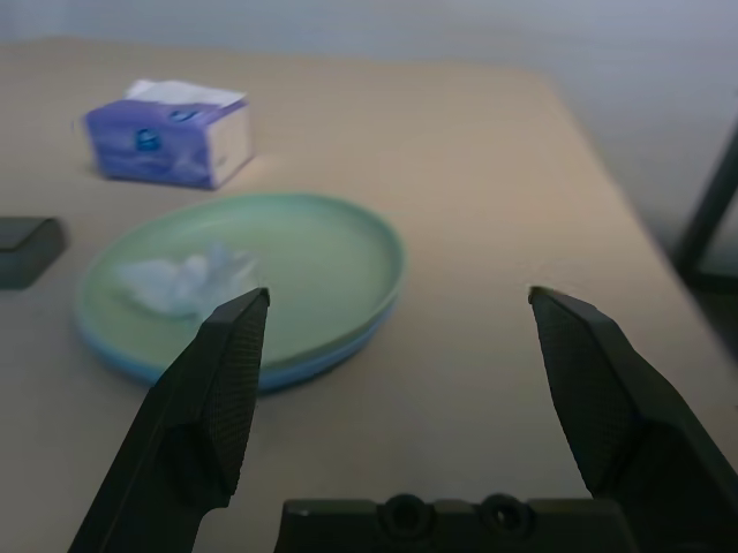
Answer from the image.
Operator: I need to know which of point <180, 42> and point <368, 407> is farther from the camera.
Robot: point <180, 42>
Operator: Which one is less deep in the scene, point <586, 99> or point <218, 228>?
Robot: point <218, 228>
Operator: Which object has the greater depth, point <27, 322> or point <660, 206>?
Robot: point <660, 206>
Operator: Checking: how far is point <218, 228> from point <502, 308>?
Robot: around 0.223 m
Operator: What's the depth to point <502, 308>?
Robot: around 0.333 m
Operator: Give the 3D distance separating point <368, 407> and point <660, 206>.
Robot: around 1.205 m
